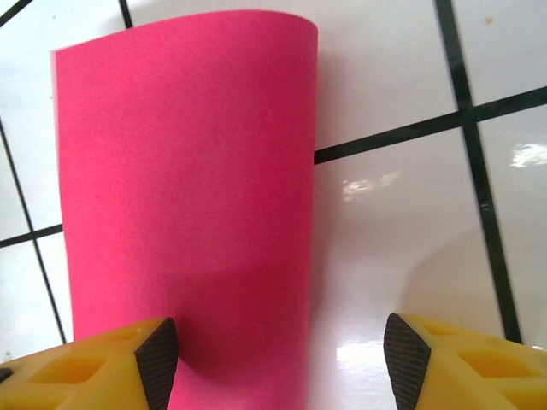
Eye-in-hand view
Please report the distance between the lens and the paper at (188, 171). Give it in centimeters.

Depth: 9 centimeters.

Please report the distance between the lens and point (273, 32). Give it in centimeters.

Depth: 8 centimeters.

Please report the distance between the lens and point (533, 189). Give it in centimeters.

Depth: 8 centimeters.

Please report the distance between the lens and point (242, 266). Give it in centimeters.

Depth: 9 centimeters.

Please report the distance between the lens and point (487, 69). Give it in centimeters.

Depth: 8 centimeters.

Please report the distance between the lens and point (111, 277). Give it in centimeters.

Depth: 11 centimeters.

